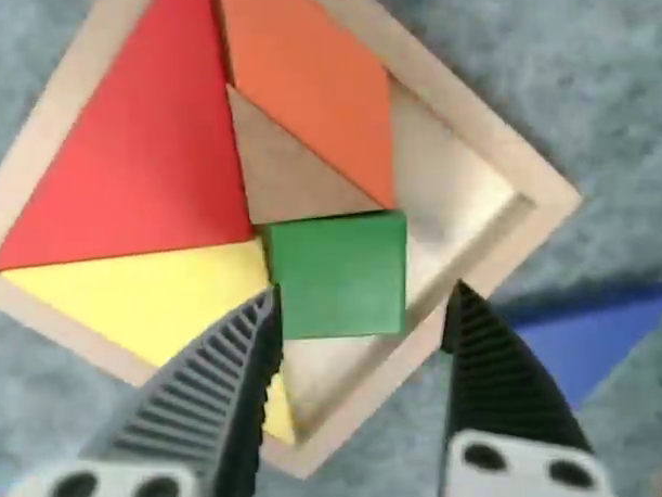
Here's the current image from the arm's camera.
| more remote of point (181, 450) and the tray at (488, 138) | The tray at (488, 138). |
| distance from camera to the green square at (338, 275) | 12.2 centimetres. |
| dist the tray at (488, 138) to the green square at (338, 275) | 4.7 centimetres. |
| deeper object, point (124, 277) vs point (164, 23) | Point (124, 277). |
